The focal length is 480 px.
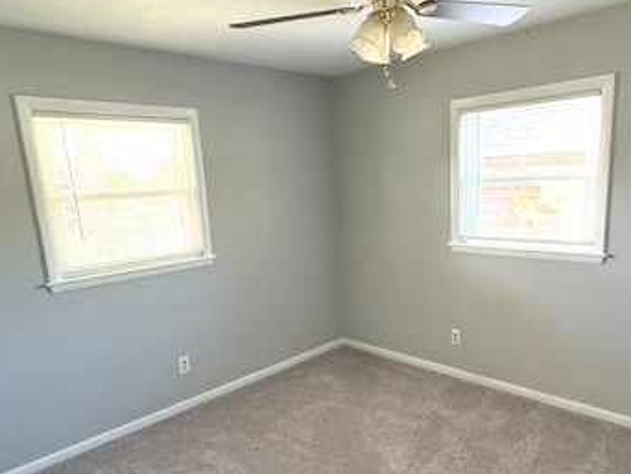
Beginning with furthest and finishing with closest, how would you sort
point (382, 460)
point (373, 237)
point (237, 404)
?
point (373, 237), point (237, 404), point (382, 460)

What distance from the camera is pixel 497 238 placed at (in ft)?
10.7

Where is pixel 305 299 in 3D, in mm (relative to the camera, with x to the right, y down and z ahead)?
(-67, 566, 4148)

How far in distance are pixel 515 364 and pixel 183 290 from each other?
2369 millimetres

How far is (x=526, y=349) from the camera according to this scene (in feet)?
10.3

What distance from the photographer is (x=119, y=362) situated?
3.08 meters

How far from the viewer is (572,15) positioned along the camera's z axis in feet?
8.91

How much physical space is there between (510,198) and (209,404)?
2.55 metres

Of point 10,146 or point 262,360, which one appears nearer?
point 10,146

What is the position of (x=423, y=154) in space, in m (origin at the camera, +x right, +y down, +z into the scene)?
(0.82, -0.59, 3.57)

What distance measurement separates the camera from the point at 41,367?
2.79 m

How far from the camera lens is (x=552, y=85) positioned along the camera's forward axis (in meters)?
2.84

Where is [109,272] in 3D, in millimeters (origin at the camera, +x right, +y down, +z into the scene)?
(-1245, 235, 3039)

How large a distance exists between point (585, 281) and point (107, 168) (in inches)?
118

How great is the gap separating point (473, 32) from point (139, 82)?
2.06 metres

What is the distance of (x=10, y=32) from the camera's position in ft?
8.78

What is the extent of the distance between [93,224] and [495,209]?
8.47 feet

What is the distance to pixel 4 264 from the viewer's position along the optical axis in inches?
105

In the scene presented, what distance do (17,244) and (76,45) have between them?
115 cm

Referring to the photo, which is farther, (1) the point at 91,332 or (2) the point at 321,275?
(2) the point at 321,275

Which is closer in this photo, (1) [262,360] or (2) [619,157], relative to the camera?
(2) [619,157]

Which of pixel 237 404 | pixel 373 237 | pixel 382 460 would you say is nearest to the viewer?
pixel 382 460

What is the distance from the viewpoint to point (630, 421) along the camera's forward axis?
2684mm
